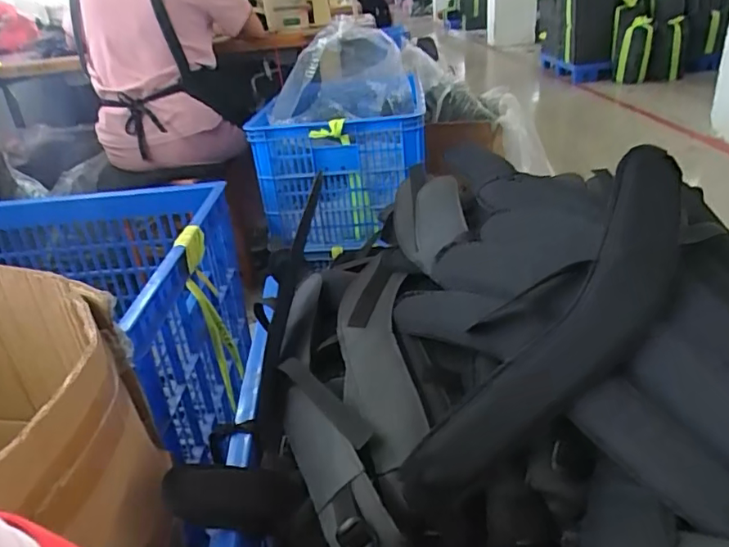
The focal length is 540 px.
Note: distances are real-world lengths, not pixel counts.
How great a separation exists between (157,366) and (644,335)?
27.70 inches

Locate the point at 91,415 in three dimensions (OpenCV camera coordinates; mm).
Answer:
(-226, 118, 450)

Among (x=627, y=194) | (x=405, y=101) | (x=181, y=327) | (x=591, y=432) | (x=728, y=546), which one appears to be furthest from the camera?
(x=405, y=101)

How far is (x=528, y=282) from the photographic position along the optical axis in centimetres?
61.0

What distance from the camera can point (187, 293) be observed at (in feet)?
3.183

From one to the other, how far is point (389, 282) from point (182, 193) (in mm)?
707

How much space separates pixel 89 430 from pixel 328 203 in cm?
90.7

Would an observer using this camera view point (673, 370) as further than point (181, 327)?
No

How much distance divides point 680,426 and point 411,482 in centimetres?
24.7

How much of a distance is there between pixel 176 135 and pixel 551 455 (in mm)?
1239

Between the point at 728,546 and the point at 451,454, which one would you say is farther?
the point at 451,454

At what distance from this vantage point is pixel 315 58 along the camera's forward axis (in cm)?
142.6

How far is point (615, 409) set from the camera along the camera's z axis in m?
0.510

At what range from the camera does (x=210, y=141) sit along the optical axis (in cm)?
145.7

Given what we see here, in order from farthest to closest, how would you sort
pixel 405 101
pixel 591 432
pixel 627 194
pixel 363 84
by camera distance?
pixel 405 101 → pixel 363 84 → pixel 627 194 → pixel 591 432

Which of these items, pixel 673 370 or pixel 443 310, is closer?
pixel 673 370

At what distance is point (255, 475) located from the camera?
0.590 meters

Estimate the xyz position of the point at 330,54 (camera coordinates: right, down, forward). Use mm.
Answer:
(-92, -599, 1485)

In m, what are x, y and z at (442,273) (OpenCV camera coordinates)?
(0.101, -0.001, 0.705)

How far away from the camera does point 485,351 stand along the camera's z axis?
602 mm

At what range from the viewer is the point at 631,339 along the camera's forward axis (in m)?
0.540

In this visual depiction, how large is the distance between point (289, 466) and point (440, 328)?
240 mm

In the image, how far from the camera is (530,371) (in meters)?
0.540
